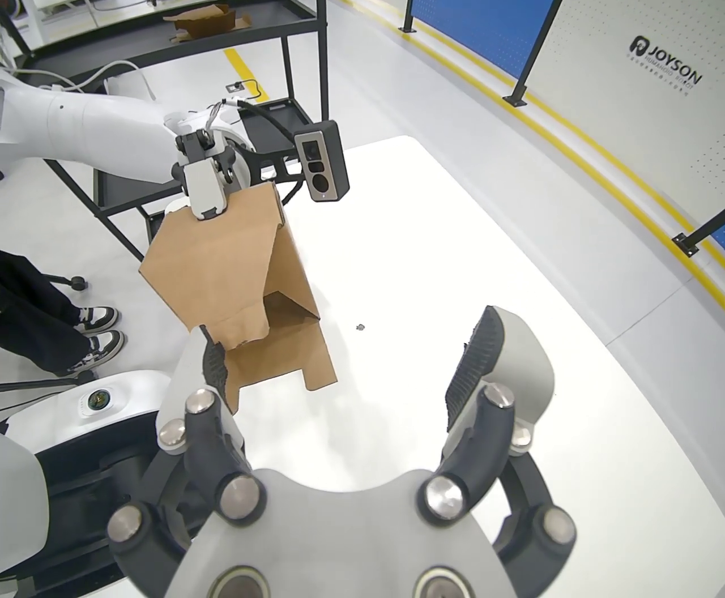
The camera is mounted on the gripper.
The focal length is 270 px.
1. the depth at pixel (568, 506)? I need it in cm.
Estimated at 33.0cm.
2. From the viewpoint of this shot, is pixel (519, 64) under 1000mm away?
No.
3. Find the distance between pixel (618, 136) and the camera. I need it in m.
Somewhere near 1.452m.
